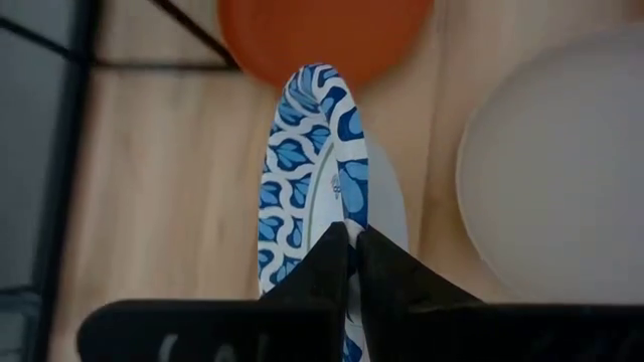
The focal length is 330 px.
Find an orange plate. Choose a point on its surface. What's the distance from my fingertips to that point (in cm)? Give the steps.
Where the fingertips would meet: at (354, 240), depth ≈ 11.0 cm
Orange plate: at (354, 34), depth ≈ 29.2 cm
Ahead = object depth - fingertip depth = 29.2 - 11.0 = 18.2 cm
Right of the fingertips ≈ 1.7 cm
Down from the fingertips ≈ -15.3 cm
Total distance = √(ahead² + right² + down²) = √(18.2² + 1.7² + (-15.3)²) = 23.8 cm
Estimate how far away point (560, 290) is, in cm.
24.3
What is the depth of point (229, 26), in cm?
31.0
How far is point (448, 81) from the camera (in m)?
0.28
